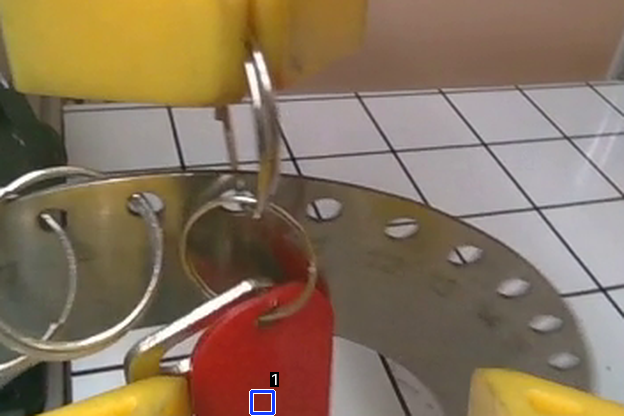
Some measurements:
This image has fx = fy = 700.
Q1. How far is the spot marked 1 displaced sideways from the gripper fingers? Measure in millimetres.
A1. Left: 9 millimetres.

